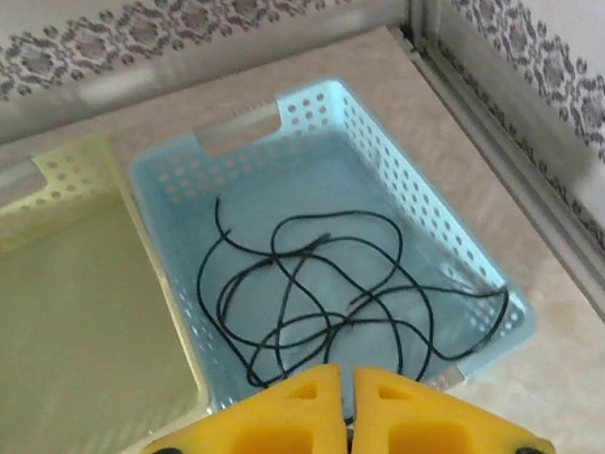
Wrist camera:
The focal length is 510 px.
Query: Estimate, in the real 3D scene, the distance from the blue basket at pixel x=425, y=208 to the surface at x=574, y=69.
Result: About 19 cm apart.
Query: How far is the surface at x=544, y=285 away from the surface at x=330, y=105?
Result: Approximately 25 cm.
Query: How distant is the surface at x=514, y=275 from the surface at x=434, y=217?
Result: 10 cm
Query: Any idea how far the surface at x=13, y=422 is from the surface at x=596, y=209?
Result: I'd say 53 cm.
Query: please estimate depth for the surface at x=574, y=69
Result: Its depth is about 43 cm.
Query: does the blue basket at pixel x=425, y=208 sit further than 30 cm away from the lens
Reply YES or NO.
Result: YES
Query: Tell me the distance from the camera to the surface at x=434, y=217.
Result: It's 40 cm away.
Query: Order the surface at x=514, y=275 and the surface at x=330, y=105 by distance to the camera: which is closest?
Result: Looks like the surface at x=514, y=275.
